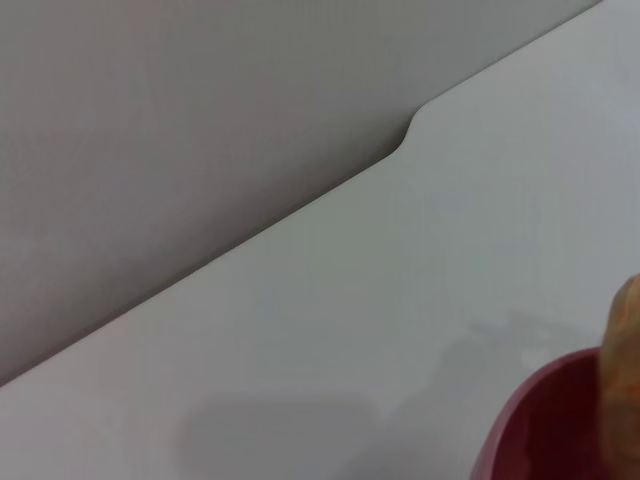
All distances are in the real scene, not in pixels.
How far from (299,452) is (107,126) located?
0.635ft

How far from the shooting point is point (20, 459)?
0.324m

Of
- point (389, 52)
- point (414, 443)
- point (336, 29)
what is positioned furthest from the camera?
point (389, 52)

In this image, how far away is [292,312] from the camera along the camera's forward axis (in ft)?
1.219

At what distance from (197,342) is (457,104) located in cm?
27.5

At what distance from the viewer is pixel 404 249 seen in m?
0.397

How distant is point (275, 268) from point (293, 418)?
0.332ft

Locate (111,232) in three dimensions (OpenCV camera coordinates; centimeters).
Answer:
(-11.8, -0.6, 35.7)

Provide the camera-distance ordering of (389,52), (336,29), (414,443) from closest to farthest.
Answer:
(414,443) < (336,29) < (389,52)

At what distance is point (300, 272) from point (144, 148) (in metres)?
0.123

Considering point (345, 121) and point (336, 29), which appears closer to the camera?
point (336, 29)

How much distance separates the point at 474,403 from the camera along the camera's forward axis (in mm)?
330

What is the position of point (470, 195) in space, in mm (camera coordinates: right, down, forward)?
(109, -33, 423)

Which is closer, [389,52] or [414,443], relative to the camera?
[414,443]

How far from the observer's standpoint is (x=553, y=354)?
0.346 meters

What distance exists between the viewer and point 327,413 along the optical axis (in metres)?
0.331

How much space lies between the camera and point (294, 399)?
0.337 m

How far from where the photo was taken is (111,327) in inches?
14.60

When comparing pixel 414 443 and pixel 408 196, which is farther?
pixel 408 196

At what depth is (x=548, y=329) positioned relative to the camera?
1.168 ft

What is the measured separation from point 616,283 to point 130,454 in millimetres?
297

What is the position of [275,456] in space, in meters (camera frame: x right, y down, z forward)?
(-0.020, 0.111, 0.318)

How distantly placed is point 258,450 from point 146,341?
0.097m
